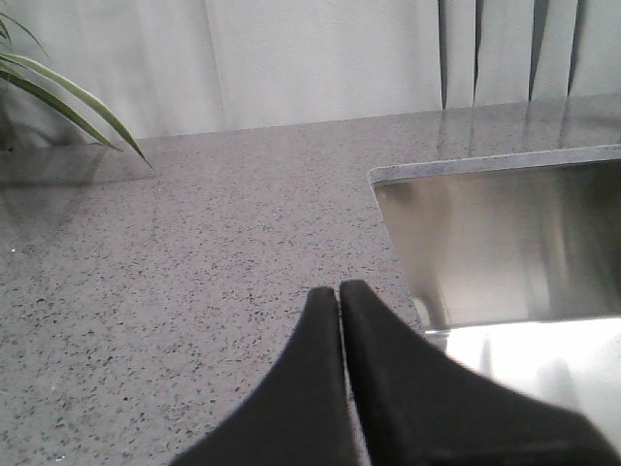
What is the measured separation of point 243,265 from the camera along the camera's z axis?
33.1 centimetres

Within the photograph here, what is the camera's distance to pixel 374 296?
0.11 metres

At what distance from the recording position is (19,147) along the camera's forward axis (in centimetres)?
62.4

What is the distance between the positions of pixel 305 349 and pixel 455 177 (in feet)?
1.31

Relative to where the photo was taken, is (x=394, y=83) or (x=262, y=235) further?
(x=394, y=83)

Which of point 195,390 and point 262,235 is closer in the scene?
point 195,390

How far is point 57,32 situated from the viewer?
567 mm

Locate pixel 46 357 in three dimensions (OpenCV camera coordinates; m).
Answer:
(-0.143, 0.082, 0.270)

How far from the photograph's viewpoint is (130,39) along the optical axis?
1.873 ft

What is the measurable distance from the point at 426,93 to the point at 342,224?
0.31m

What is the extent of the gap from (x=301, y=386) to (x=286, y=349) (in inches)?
0.60

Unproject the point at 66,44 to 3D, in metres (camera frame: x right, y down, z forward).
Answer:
(-0.279, -0.201, 0.573)

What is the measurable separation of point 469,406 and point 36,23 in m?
0.65

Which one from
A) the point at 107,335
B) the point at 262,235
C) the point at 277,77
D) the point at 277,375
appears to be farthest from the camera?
the point at 277,77

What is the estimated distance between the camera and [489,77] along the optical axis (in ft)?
1.93

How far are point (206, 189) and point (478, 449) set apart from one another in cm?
42.2

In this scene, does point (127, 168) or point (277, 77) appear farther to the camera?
point (277, 77)

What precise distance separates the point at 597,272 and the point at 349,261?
0.35m

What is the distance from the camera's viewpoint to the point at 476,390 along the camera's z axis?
0.07 m

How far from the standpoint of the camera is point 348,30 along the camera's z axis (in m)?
0.58

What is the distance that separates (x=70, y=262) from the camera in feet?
1.19

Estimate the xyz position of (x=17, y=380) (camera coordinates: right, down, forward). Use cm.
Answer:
(-15.1, 9.0, 25.6)

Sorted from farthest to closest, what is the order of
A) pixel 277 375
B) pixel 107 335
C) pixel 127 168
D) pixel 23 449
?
pixel 127 168 > pixel 107 335 > pixel 23 449 > pixel 277 375
